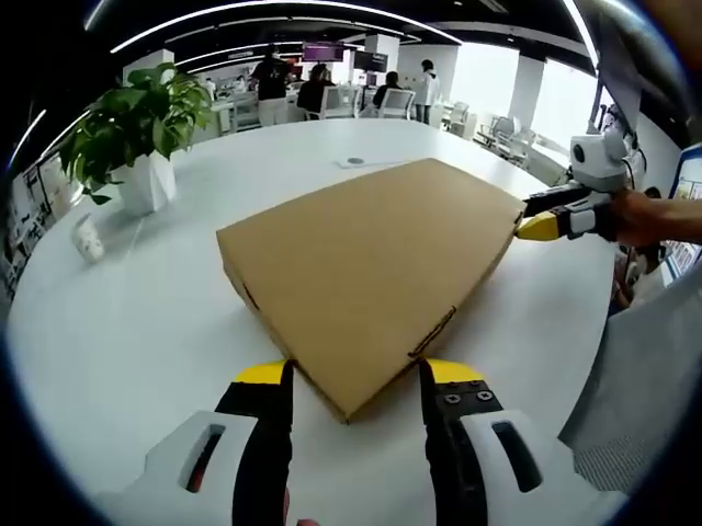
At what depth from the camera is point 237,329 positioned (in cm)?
19.6

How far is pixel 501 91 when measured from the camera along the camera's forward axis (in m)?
3.223

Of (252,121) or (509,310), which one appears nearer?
(509,310)

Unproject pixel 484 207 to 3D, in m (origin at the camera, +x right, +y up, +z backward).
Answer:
(0.123, 0.053, -0.202)

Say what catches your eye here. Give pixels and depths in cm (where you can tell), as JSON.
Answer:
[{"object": "shoe box", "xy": [366, 270], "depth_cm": 13.6}, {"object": "table", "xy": [132, 329]}]

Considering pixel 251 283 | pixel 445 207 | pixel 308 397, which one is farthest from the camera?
pixel 445 207

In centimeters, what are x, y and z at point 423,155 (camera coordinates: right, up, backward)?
(18.6, 30.7, -60.1)

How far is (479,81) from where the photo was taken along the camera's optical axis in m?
3.476

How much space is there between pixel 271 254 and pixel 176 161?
31.32 inches

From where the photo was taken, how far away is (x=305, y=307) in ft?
0.385

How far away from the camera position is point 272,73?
5.922 ft

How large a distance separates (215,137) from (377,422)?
322.6cm

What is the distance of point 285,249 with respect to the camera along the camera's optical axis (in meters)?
0.146

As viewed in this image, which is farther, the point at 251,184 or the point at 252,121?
the point at 252,121

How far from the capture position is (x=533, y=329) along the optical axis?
0.212 m

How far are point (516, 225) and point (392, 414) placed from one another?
0.675ft

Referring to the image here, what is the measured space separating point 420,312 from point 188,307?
0.240 m

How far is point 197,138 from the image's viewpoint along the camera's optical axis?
207.0cm
